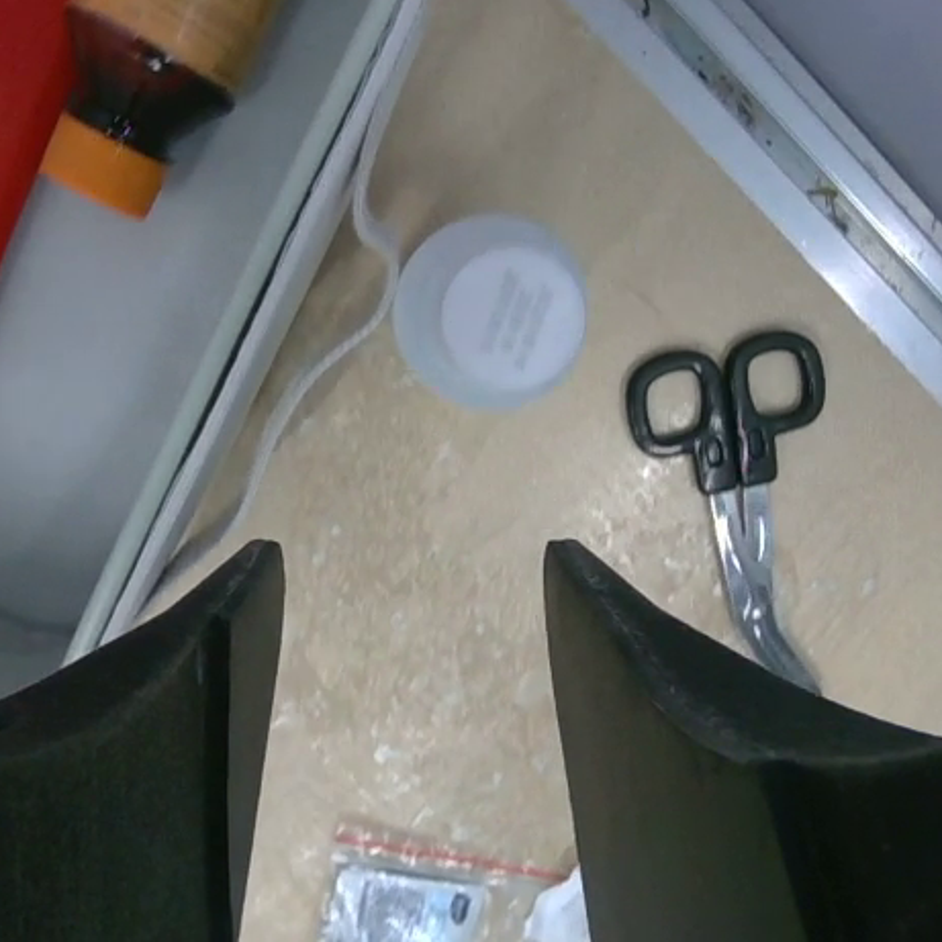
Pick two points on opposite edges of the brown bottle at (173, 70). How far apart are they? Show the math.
Real size ~ 4.0 cm
Opposite edges: (70, 23), (231, 97)
Apparent size = sqrt((231 - 70)**2 + (97 - 23)**2) = 177 px
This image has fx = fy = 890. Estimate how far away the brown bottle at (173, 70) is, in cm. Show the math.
Depth = focal length * real size / apparent size = 890 * 4.0 / 177 = 20.1 cm
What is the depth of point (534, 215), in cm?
26.7
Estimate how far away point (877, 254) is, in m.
0.298
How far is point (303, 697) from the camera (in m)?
0.298
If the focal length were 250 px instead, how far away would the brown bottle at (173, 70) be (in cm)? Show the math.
Depth = focal length * real size / apparent size = 250 * 4.0 / 177 = 5.6 cm
